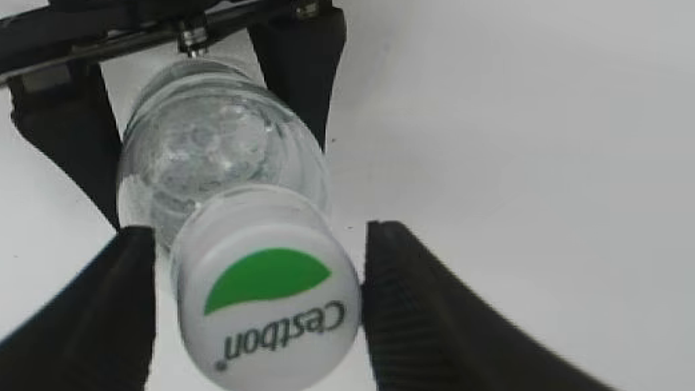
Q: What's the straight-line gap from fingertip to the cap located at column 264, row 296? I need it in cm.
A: About 1.7 cm.
